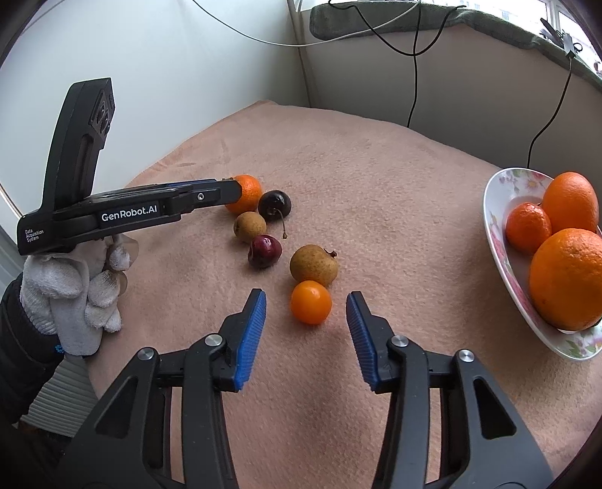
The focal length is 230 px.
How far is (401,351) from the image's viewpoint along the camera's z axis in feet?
0.221

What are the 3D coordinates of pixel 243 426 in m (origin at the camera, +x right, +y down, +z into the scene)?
(-0.034, 0.107, 0.101)

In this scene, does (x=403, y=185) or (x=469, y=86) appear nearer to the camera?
(x=403, y=185)

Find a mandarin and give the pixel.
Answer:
[527, 228]

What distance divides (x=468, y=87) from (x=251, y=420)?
0.471 m

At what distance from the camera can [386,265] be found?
0.151 m

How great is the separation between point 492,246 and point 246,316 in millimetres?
142

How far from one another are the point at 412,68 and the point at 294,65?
27.1 cm

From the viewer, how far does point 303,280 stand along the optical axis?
0.470 ft

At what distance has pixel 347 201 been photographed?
0.195 m

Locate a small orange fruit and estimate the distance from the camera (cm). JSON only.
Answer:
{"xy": [311, 302], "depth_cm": 12.4}

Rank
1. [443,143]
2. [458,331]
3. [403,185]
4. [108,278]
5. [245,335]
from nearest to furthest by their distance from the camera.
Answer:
[245,335], [458,331], [108,278], [403,185], [443,143]

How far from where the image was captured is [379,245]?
0.163 metres

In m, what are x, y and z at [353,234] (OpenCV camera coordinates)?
(0.040, -0.008, 0.173)

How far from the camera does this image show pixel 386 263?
0.500ft

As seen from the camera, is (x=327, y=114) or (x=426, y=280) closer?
(x=426, y=280)

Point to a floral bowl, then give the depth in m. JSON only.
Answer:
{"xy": [502, 211], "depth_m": 0.133}

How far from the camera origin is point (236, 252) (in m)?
0.182

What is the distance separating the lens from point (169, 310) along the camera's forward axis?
15.8 cm

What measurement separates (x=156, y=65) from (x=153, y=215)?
1.035 ft
